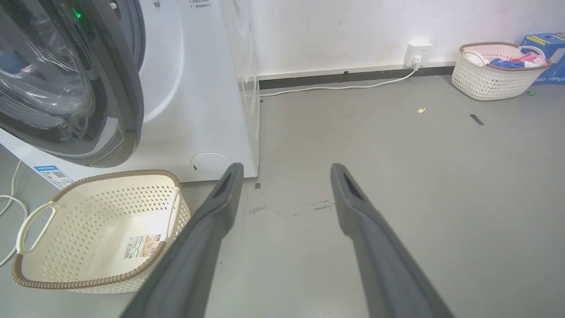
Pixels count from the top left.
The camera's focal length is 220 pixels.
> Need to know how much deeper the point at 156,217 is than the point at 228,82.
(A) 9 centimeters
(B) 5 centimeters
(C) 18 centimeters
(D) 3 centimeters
C
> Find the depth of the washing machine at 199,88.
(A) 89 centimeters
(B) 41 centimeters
B
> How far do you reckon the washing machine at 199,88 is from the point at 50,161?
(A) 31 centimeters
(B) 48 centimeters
B
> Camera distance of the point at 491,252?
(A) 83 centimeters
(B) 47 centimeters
B
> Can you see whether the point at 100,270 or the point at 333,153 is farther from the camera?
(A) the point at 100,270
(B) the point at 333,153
B
